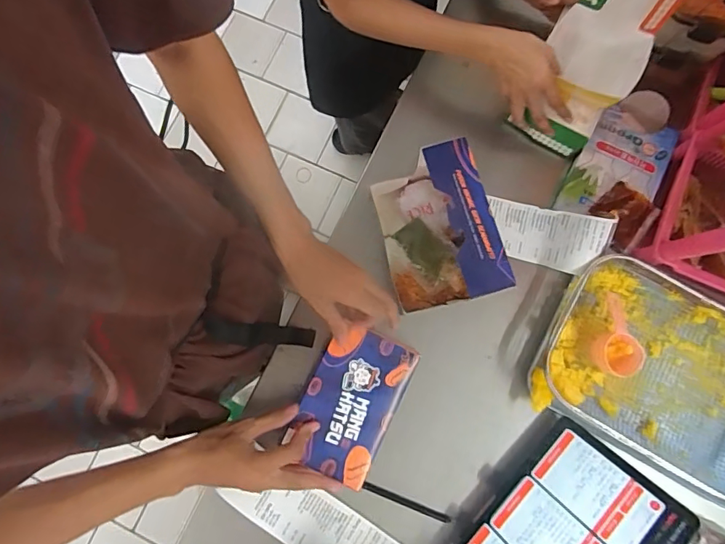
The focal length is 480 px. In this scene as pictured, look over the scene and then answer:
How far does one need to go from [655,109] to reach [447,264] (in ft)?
1.202

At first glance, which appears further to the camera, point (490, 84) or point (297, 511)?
point (490, 84)

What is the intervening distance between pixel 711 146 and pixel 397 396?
0.524 meters

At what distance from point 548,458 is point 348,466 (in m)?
0.245

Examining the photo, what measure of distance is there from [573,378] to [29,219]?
61.4 centimetres

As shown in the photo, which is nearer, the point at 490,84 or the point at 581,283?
the point at 581,283

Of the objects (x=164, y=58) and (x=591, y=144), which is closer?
(x=164, y=58)

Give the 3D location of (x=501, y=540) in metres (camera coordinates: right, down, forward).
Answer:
(0.161, 0.310, 0.592)

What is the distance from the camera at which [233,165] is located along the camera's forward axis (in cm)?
48.3

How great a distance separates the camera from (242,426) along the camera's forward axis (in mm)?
542

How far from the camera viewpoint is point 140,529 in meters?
1.347

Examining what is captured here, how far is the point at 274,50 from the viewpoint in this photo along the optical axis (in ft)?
5.047

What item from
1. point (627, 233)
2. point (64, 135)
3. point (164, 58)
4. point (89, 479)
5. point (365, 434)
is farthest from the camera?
point (627, 233)

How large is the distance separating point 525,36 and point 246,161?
1.250 feet

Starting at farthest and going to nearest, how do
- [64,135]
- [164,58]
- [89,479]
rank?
[89,479], [164,58], [64,135]

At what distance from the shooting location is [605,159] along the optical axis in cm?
66.4

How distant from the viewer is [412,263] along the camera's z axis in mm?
632

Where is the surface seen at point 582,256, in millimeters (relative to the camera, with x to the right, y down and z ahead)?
(283, -23, 626)

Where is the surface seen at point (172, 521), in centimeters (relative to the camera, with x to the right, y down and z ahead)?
(-52.5, 68.1, 135.3)

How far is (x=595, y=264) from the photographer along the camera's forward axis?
0.622m

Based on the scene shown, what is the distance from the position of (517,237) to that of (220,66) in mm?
449

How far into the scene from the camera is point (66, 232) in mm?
267

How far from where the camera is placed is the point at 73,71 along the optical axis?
244mm
